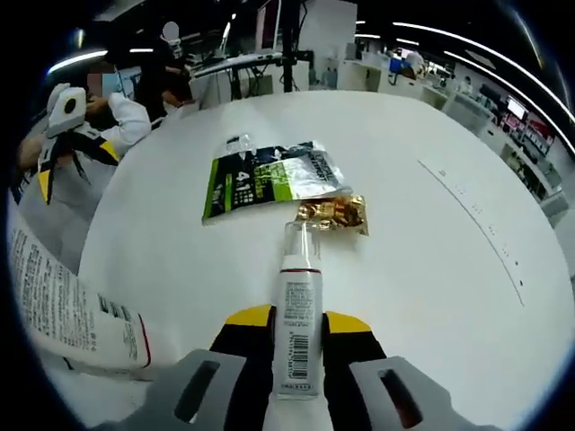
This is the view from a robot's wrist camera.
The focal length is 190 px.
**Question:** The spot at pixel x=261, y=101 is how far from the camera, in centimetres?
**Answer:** Roughly 42.9 centimetres

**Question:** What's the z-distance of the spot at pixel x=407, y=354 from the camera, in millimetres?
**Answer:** Roughly 103 millimetres

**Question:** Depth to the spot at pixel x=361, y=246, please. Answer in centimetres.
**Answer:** Roughly 16.3 centimetres

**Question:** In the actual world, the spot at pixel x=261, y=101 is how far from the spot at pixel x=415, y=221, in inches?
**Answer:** Roughly 18.6 inches

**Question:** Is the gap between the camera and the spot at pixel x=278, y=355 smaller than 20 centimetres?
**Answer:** Yes

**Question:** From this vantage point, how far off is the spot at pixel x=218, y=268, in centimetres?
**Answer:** Roughly 14.8 centimetres

